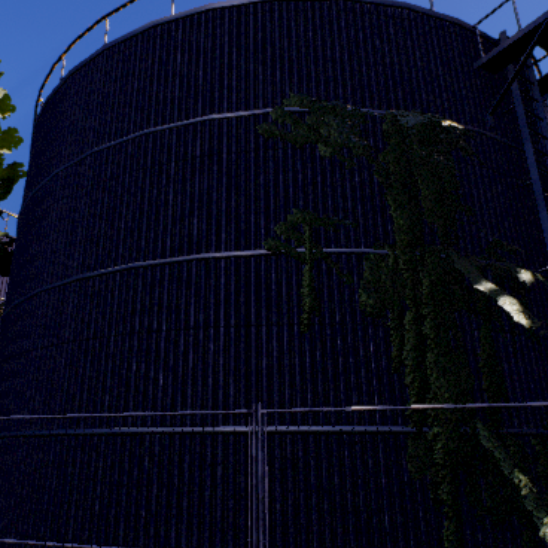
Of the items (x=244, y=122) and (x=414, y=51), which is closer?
(x=244, y=122)

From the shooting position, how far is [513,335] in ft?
29.4

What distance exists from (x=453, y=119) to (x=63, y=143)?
9.17 metres

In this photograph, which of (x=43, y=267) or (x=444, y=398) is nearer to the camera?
(x=444, y=398)

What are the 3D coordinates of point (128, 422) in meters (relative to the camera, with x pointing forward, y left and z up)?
(8.08, 2.55, -2.58)

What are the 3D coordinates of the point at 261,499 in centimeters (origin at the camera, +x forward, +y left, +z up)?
(534, 16, -256)

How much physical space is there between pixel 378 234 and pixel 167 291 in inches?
160

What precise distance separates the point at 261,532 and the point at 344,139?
7.17 metres

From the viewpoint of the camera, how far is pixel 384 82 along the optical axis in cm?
1032

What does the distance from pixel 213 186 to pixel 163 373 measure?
12.1 feet

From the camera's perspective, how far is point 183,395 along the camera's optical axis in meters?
8.00

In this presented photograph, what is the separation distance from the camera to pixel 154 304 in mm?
8745

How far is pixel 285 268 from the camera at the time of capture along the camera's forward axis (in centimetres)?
857

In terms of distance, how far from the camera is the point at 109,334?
349 inches

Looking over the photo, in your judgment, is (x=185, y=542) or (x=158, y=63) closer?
(x=185, y=542)

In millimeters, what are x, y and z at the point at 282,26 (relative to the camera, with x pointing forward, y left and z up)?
(10578, -135, 5390)

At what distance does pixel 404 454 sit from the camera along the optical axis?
764 centimetres

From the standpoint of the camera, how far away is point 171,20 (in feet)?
36.6

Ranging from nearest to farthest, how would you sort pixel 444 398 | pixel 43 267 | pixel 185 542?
pixel 185 542, pixel 444 398, pixel 43 267

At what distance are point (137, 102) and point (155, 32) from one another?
1910mm

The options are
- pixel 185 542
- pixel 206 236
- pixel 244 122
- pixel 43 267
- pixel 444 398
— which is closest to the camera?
pixel 185 542

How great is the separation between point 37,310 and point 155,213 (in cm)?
359

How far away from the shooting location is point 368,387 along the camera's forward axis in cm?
792
